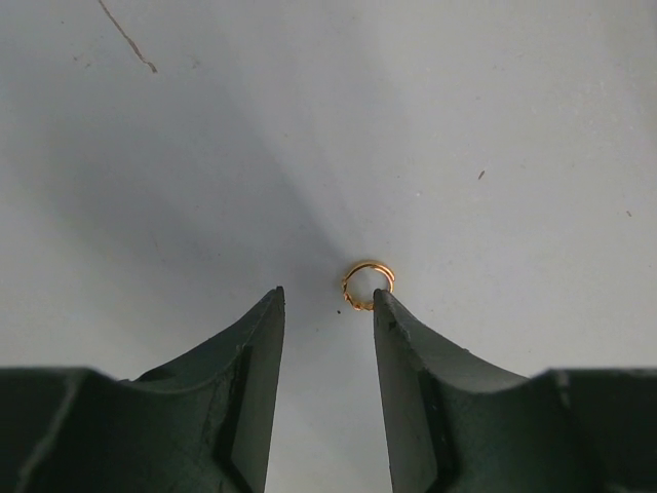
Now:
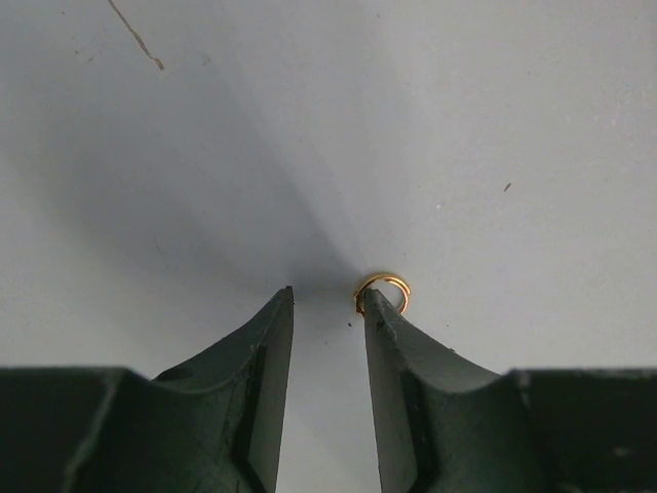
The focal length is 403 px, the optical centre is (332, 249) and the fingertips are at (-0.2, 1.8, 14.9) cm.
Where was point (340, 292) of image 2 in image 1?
[329, 280]
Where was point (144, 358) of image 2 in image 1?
[142, 355]
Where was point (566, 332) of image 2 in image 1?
[544, 314]
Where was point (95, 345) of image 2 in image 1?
[95, 342]
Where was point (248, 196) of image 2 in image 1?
[240, 191]
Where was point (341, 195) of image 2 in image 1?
[326, 187]
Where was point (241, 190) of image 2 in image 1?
[233, 185]
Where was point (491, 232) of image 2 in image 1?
[468, 218]
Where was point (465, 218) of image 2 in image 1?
[443, 205]
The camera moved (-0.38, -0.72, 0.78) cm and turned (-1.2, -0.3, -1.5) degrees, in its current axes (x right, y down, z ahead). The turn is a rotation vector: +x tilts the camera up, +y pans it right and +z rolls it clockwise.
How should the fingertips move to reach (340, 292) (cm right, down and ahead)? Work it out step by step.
Same point in image 1: (329, 280)
Lens distortion: small
With the camera's turn undone = (329, 280) rotated by (1.2, 0.3, 1.5) degrees = (330, 271)
Disparity in y = 271 - 292 = -21 px
Pixels from centre = 271 - 249 = 22 px
Depth = (focal length * move down - pixels from centre * move ahead) / disparity = (403 * (-0.72) - 22 * 0.78) / (-21) = (-290.16 - 17.16) / (-21) = -307.32 / (-21) = 14.6 cm
Right of the camera = (x - centre x) * depth / focal length = (340 - 332) * 14.6 / 403 = 0.3 cm
Down from the camera = (y - centre y) * depth / focal length = (292 - 249) * 14.6 / 403 = 1.6 cm
Offset = (right, down, depth) - fingertips = (0.3, 1.6, 14.6) - (-0.2, 1.8, 14.9) = (0.5, -0.2, -0.3) cm
Between the fingers? yes
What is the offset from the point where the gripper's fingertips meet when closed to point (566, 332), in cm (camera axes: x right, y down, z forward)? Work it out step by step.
Same point in image 1: (544, 314)
Lens distortion: small
With the camera's turn undone = (544, 314) rotated by (1.2, 0.3, 1.5) degrees = (544, 311)
Disparity in x = 544 - 566 = -22 px
Pixels from centre = 544 - 332 = 212 px
Depth = (focal length * move right - pixels from centre * move ahead) / disparity = (403 * (-0.38) - 212 * 0.78) / (-22) = (-153.14 - 165.36) / (-22) = -318.5 / (-22) = 14.5 cm
Right of the camera = (x - centre x) * depth / focal length = (566 - 332) * 14.5 / 403 = 8.4 cm
Down from the camera = (y - centre y) * depth / focal length = (332 - 249) * 14.5 / 403 = 3.0 cm
Offset = (right, down, depth) - fingertips = (8.4, 3.0, 14.5) - (-0.2, 1.8, 14.9) = (8.6, 1.2, -0.4) cm
Between the fingers? no
